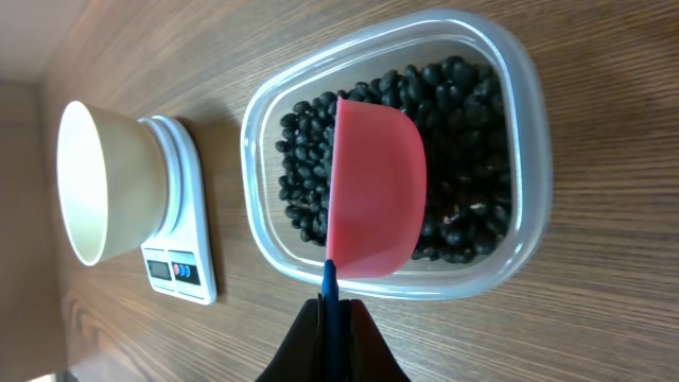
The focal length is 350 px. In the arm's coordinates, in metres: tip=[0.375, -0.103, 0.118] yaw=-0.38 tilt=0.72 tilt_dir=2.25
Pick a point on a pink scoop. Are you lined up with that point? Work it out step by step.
Pink scoop: pixel (376, 242)
Spot straight below the gripper: (436, 257)
Offset right in the picture ≈ -0.001 m
Offset up in the picture ≈ 0.016 m
Picture right, in the arm's axes = (cos(yaw), sin(yaw)) = (cos(-0.38), sin(-0.38)) = (0.929, -0.371)
Picture up, in the arm's axes = (-sin(yaw), cos(yaw)) = (0.371, 0.929)
Move = offset right × picture right + offset up × picture up = -0.001 × (0.929, -0.371) + 0.016 × (0.371, 0.929) = (0.005, 0.015) m
New position = tip + move = (0.375, -0.103) + (0.005, 0.015) = (0.380, -0.088) m
Length of the move = √(0.005² + 0.015²) = 0.016 m
Lined up (within 0.02 m)? 0.016 < 0.02, so yes
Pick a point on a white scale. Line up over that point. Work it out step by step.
White scale: pixel (175, 249)
Spot straight below the gripper: (436, 257)
Offset right in the picture ≈ -0.330 m
Offset up in the picture ≈ -0.065 m (measured parallel to the ground, though from here the point appears above the landing spot)
Picture right, in the arm's axes = (cos(yaw), sin(yaw)) = (cos(-0.38), sin(-0.38)) = (0.929, -0.371)
Picture up, in the arm's axes = (-sin(yaw), cos(yaw)) = (0.371, 0.929)
Move = offset right × picture right + offset up × picture up = -0.330 × (0.929, -0.371) + (-0.065) × (0.371, 0.929) = (-0.331, 0.062) m
New position = tip + move = (0.375, -0.103) + (-0.331, 0.062) = (0.044, -0.041) m
Length of the move = √((-0.331)² + 0.062²) = 0.337 m
Lined up before moving (within 0.02 m)? 0.337 ≥ 0.02, so no
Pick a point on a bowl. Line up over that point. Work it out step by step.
Bowl: pixel (111, 173)
Spot straight below the gripper: (436, 257)
Offset right in the picture ≈ -0.284 m
Offset up in the picture ≈ 0.027 m
Picture right, in the arm's axes = (cos(yaw), sin(yaw)) = (cos(-0.38), sin(-0.38)) = (0.929, -0.371)
Picture up, in the arm's axes = (-sin(yaw), cos(yaw)) = (0.371, 0.929)
Move = offset right × picture right + offset up × picture up = -0.284 × (0.929, -0.371) + 0.027 × (0.371, 0.929) = (-0.254, 0.130) m
New position = tip + move = (0.375, -0.103) + (-0.254, 0.130) = (0.121, 0.027) m
Length of the move = √((-0.254)² + 0.130²) = 0.285 m
Lined up before moving (within 0.02 m)? 0.285 ≥ 0.02, so no
